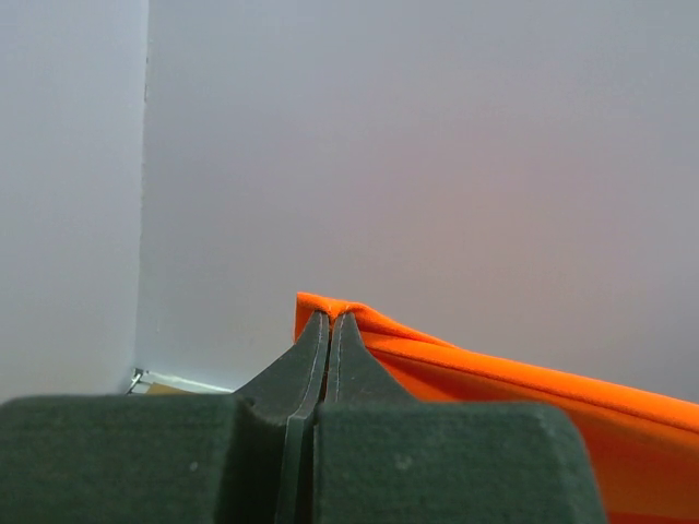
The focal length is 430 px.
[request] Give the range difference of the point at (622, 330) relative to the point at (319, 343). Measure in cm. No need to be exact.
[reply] ~63cm
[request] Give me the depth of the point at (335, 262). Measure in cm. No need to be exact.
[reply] ~71cm
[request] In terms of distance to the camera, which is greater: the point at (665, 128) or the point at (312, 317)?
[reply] the point at (665, 128)
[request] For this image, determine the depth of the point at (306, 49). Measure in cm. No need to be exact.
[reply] ~57cm
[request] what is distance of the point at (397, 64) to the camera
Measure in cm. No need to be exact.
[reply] ~57cm
